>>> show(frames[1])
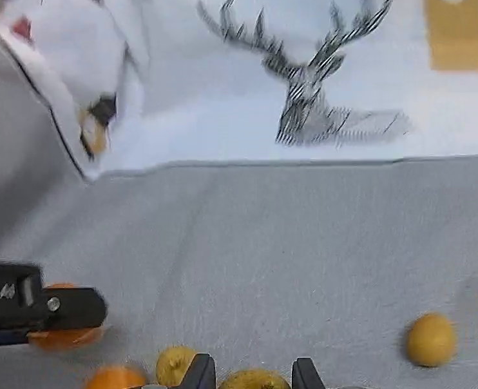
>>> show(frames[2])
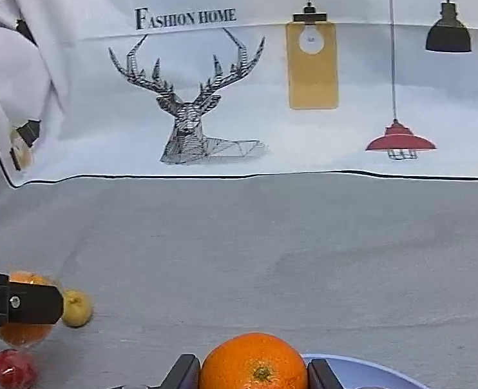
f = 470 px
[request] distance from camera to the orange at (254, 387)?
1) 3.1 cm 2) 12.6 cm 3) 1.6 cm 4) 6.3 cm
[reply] 2
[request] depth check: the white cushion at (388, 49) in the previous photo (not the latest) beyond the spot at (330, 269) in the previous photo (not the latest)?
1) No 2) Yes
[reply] 2
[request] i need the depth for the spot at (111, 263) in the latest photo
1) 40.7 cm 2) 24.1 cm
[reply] 1
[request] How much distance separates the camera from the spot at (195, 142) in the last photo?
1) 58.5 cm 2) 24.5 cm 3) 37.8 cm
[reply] 1
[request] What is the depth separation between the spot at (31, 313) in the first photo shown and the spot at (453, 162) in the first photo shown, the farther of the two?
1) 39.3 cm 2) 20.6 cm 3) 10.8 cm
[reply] 2
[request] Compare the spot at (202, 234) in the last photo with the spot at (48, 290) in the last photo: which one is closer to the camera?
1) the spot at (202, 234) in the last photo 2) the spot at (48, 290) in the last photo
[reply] 2
